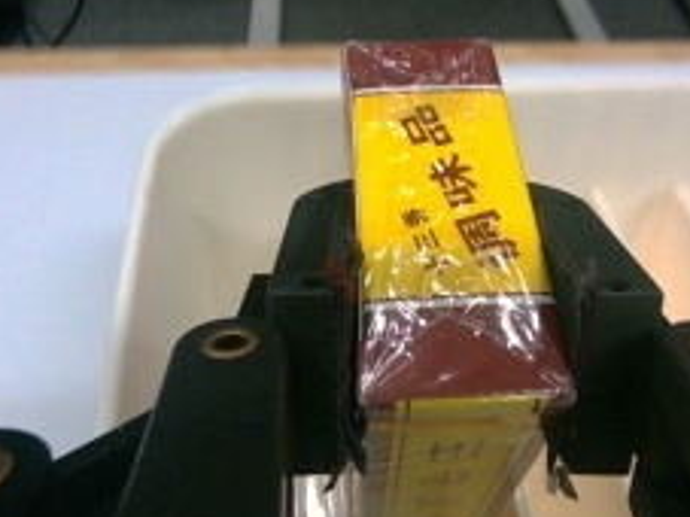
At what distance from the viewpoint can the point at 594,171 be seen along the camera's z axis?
0.183 meters

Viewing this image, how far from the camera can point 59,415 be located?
0.675 feet

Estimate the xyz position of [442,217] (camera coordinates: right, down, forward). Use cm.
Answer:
(1.1, -0.5, 7.5)

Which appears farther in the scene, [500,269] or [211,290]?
[211,290]

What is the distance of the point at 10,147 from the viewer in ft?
0.929

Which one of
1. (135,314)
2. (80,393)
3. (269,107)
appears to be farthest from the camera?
(80,393)

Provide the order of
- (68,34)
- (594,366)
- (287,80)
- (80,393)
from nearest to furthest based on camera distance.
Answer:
(594,366), (80,393), (287,80), (68,34)

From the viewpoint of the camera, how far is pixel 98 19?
1.503m

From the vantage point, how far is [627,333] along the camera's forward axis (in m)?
0.070

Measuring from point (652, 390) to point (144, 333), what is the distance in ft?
0.304

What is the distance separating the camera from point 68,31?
1.467 m

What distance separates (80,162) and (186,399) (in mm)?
241

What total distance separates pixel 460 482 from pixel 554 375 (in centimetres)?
2.2

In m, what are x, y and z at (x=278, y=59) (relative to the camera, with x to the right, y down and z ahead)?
(-0.036, -0.108, 0.353)

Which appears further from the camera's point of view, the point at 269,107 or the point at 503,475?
the point at 269,107

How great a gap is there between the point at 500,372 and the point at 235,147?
0.371ft

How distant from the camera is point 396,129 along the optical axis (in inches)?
3.17

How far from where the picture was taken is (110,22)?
149.9 centimetres

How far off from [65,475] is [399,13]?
1.630m

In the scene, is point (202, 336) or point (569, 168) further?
point (569, 168)

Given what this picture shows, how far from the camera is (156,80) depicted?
318mm

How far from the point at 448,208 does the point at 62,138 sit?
0.255 metres

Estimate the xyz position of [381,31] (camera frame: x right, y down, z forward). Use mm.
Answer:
(86, -529, 1511)
